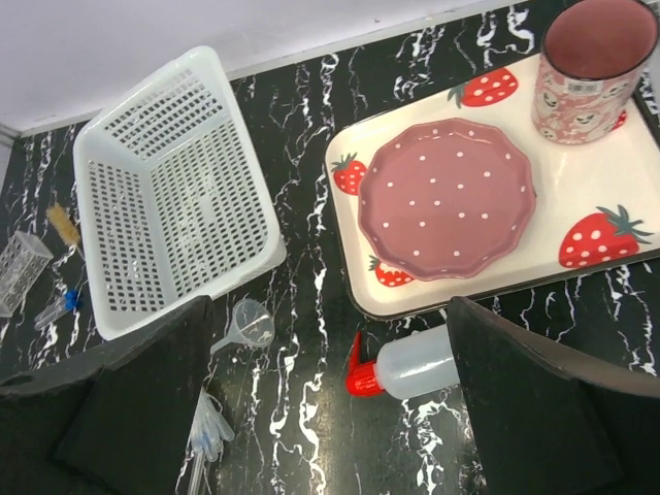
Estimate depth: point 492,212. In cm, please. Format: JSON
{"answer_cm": 44.3}

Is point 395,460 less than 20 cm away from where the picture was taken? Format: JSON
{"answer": false}

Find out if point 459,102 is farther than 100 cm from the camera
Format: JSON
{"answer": false}

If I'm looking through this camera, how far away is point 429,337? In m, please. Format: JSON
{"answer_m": 0.401}

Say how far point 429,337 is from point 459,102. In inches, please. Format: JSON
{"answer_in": 11.6}

